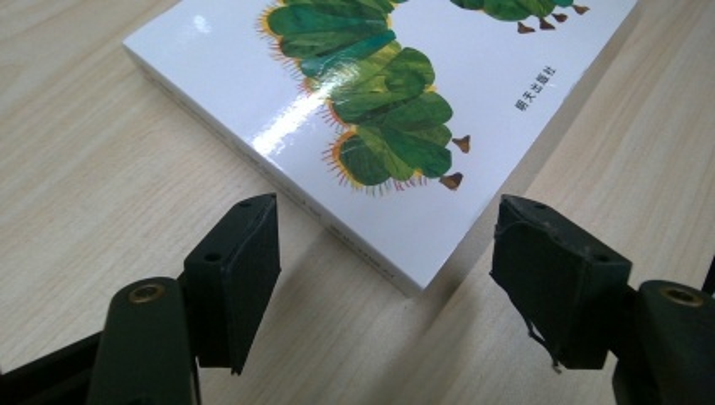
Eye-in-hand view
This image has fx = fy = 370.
Give the depth of the surface at (x=481, y=375) relative to the camera. Give it in centimeters. Answer in JSON.
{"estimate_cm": 10.5}
Let me know the depth of the surface at (x=577, y=39). Give it in centimeters. Answer in JSON.
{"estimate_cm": 13.3}
Checking: how far is the surface at (x=157, y=120) from my camera right now in centimeters? Answer in JSON.
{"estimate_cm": 13.2}
Distance of the surface at (x=540, y=375) from the lens in centimeters? Answer in JSON.
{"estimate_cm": 10.6}
Measure the straight-line distance from the surface at (x=489, y=46) to the surface at (x=540, y=375). Give it in centimeters. Answer in JSON.
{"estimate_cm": 10.7}
The surface at (x=481, y=375) and the surface at (x=349, y=252): distance in centimeters? Answer in JSON.
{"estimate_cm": 5.3}
